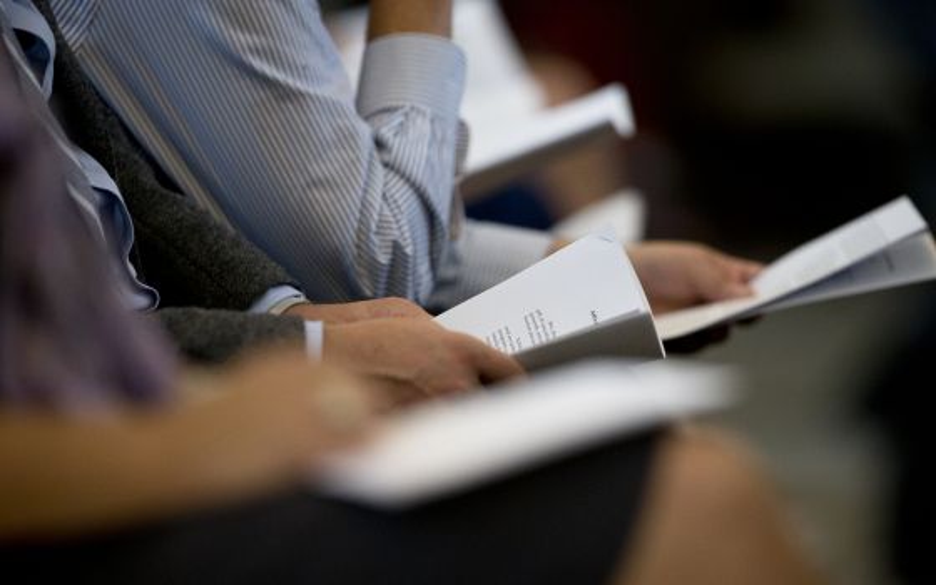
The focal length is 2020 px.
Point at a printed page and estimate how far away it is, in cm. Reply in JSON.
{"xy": [518, 428], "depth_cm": 115.1}
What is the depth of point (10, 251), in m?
1.24
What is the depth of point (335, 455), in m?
1.17
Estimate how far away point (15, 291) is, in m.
1.23
